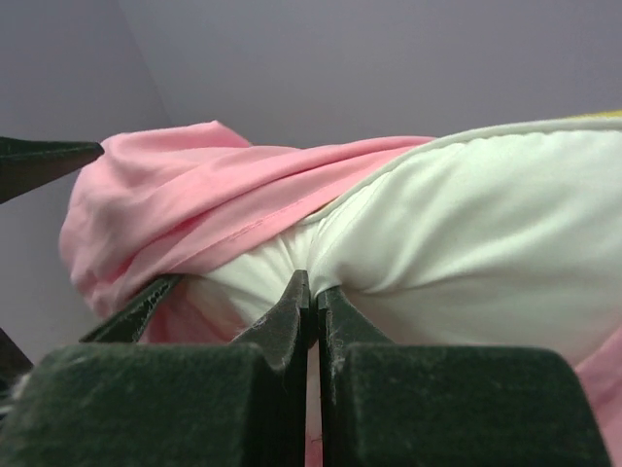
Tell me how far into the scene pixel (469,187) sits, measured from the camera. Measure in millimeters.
It's 137 mm away.
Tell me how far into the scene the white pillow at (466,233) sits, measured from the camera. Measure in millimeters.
It's 138 mm away.
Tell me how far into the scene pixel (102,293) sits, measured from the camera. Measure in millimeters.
It's 204 mm away.
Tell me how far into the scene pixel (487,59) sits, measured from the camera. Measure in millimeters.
It's 479 mm away.
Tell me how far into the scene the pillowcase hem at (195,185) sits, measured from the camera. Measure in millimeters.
It's 186 mm away.
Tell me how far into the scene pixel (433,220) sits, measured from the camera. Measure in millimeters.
It's 137 mm away.
